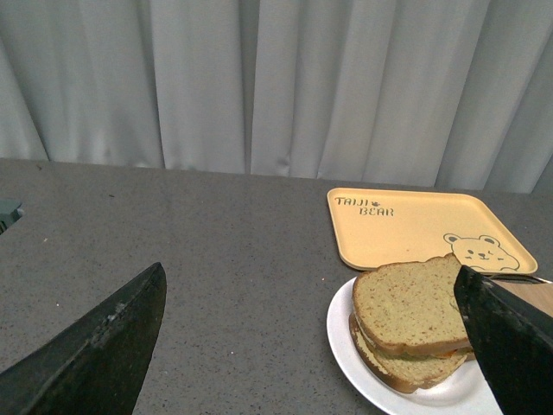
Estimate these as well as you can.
**Farther one, pixel (524,291) or pixel (123,15)?
(A) pixel (123,15) (B) pixel (524,291)**
A

**Is pixel (204,115) at less than 100cm from the camera?
(A) Yes (B) No**
A

**Can you tell how far pixel (377,19) is from the camera?
(A) 118cm (B) 27cm (C) 56cm**
C

**How far away does pixel (354,382) sit from the point where this was shot?
(A) 33cm (B) 20cm (C) 55cm (D) 12cm**
A

**Is the separation between pixel (452,227) and the camera under 40cm?
(A) Yes (B) No**
B

**So how far is pixel (377,19) from pixel (354,382)?
(A) 34cm (B) 22cm (C) 54cm (D) 84cm**
C

**How long would a straight line from pixel (123,15) to pixel (524,291) be?
(A) 52cm (B) 36cm (C) 76cm (D) 25cm**
C

**Need depth of pixel (499,395) from the camera.
(A) 6cm (B) 12cm (C) 8cm**
C

